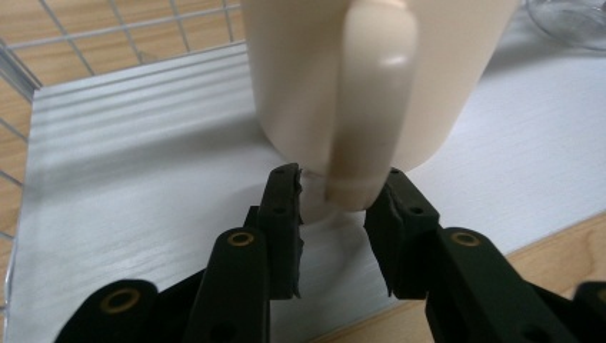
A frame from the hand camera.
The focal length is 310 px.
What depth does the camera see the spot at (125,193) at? Roughly 12.3 cm
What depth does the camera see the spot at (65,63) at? Roughly 18.6 cm
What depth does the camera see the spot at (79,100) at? Roughly 14.9 cm
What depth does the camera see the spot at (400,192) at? Roughly 8.2 cm
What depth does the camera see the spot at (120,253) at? Roughly 11.1 cm
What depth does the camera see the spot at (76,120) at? Roughly 14.3 cm
